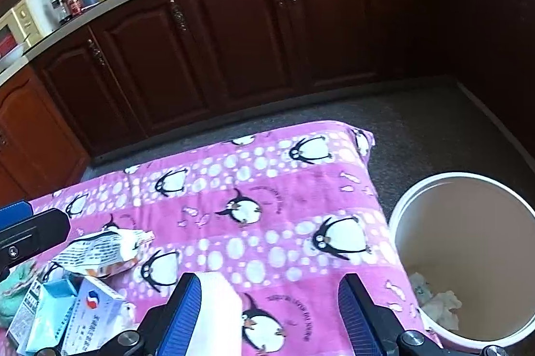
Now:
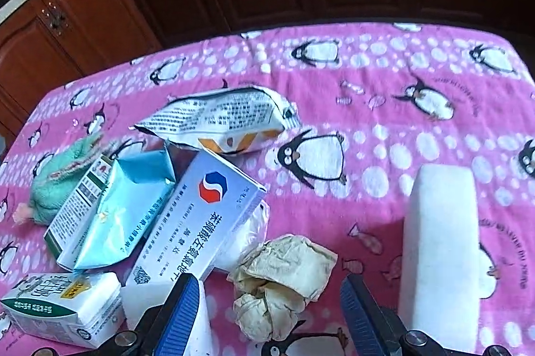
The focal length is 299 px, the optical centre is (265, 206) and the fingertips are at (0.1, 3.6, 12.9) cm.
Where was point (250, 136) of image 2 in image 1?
[110, 266]
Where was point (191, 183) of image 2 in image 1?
[82, 297]
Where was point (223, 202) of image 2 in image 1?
[98, 308]
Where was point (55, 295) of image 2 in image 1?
out of view
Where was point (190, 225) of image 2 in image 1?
[85, 323]
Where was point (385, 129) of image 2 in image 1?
[207, 241]
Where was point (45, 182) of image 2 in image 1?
[1, 297]
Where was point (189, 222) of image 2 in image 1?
[84, 321]
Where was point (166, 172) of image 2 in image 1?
[70, 291]
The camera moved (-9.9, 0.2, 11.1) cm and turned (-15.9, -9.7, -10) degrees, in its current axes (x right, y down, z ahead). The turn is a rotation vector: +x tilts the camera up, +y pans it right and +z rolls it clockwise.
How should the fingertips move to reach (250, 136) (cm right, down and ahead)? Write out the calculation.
In image 1: (110, 266)
Lens distortion: too large to triangulate
Depth ≈ 17.9 cm
Right of the camera = (x - centre x) * depth / focal length = (250 - 265) * 17.9 / 299 = -0.9 cm
Down from the camera = (y - centre y) * depth / focal length = (136 - 206) * 17.9 / 299 = -4.2 cm
Offset = (right, down, depth) - fingertips = (-0.9, -4.2, 17.9) - (0.1, 3.6, 12.9) = (-1.0, -7.8, 5.0) cm
Would closing now pinch that exact spot? no
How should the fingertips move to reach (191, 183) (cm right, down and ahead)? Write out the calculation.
In image 1: (82, 297)
Lens distortion: too large to triangulate
Depth ≈ 17.5 cm
Right of the camera = (x - centre x) * depth / focal length = (191 - 265) * 17.5 / 299 = -4.3 cm
Down from the camera = (y - centre y) * depth / focal length = (183 - 206) * 17.5 / 299 = -1.3 cm
Offset = (right, down, depth) - fingertips = (-4.3, -1.3, 17.5) - (0.1, 3.6, 12.9) = (-4.4, -4.9, 4.6) cm
Would closing now pinch that exact spot? no
